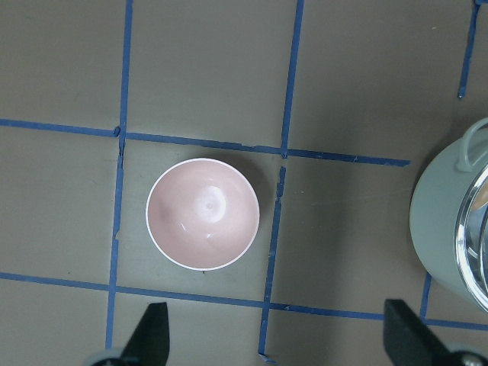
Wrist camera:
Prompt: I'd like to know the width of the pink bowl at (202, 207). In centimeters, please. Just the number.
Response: 14.8

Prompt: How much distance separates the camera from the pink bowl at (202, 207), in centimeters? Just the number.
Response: 51.9

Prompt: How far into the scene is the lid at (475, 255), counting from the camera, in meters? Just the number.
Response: 0.409

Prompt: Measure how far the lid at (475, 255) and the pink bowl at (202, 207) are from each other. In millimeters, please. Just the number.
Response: 351

